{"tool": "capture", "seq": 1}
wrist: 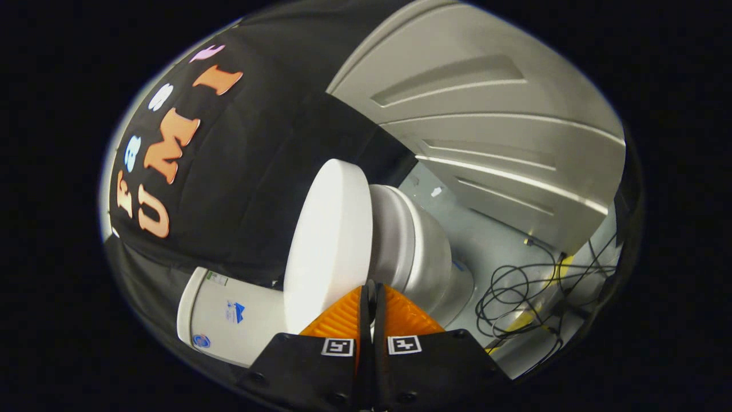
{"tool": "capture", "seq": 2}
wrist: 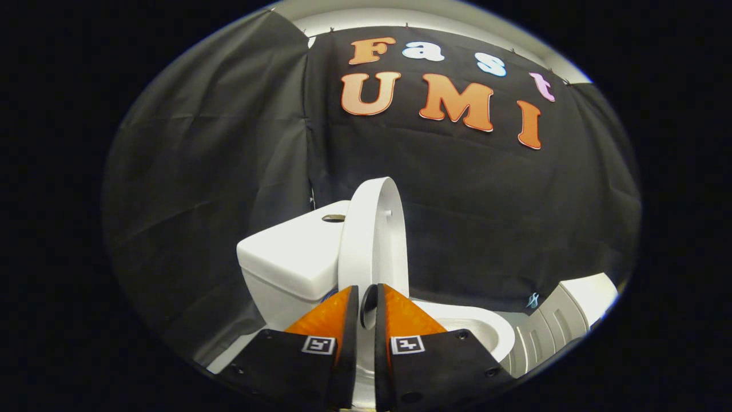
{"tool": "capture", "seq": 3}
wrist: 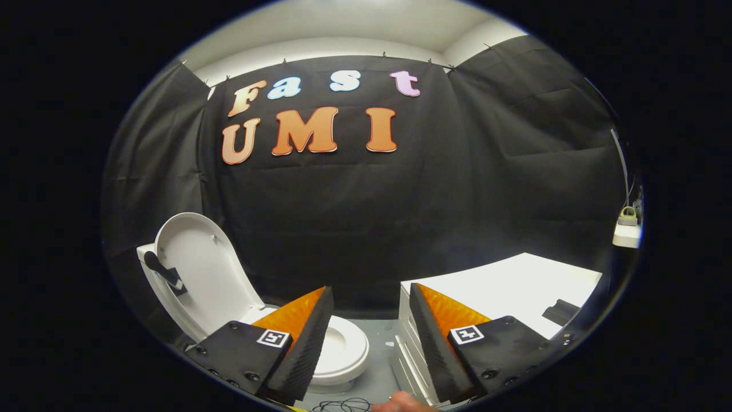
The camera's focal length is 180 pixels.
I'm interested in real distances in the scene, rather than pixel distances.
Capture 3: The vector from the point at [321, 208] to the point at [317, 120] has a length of 64.5 cm.
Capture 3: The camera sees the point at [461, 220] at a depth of 107.8 cm.
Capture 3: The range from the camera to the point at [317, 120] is 100.4 cm.
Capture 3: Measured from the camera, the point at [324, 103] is 99.8 cm away.
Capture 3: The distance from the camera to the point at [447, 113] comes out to 104.5 cm.
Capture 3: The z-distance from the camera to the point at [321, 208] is 104.2 cm.
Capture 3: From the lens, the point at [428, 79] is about 102.8 cm away.
